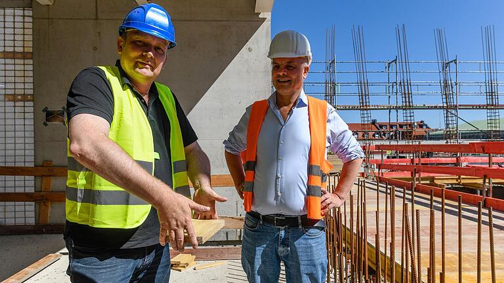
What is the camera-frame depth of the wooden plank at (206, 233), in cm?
164.6
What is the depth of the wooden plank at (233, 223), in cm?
405.9
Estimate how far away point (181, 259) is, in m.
4.701
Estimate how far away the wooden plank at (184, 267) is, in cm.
447.3
